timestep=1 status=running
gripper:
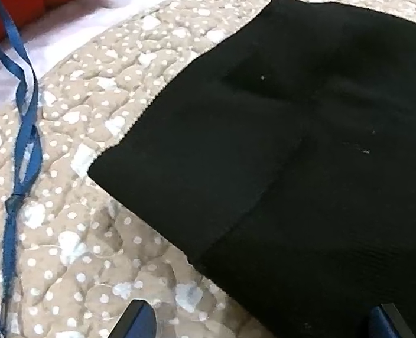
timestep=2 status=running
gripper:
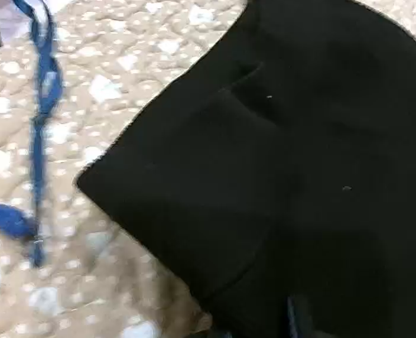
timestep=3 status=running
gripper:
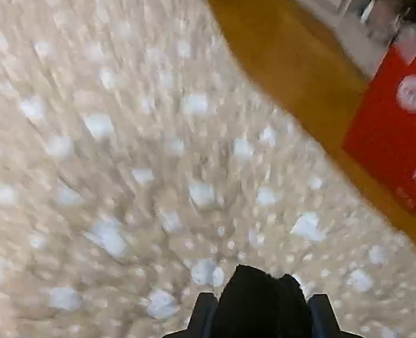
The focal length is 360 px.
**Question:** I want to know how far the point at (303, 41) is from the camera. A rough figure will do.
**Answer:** 138 cm

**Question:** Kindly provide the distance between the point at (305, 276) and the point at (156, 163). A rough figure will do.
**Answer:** 9 cm

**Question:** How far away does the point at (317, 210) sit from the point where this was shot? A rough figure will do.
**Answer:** 19 cm

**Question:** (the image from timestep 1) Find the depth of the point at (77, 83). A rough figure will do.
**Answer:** 21 cm

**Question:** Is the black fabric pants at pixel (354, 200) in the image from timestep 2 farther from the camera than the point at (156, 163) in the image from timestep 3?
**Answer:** No

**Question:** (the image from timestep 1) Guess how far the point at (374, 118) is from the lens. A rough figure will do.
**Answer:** 17 cm

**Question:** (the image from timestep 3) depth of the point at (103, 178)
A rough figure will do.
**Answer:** 18 cm

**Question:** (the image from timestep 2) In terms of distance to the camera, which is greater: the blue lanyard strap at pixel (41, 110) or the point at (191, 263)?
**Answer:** The blue lanyard strap at pixel (41, 110)

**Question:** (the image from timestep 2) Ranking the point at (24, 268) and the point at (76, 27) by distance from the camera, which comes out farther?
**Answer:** The point at (76, 27)

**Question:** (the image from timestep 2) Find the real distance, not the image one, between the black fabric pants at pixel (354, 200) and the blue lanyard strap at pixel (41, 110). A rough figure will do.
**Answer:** 16 cm

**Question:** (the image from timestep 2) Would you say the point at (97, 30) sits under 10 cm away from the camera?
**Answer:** No

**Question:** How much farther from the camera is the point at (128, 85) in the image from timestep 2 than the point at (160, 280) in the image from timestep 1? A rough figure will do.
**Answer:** 6 cm

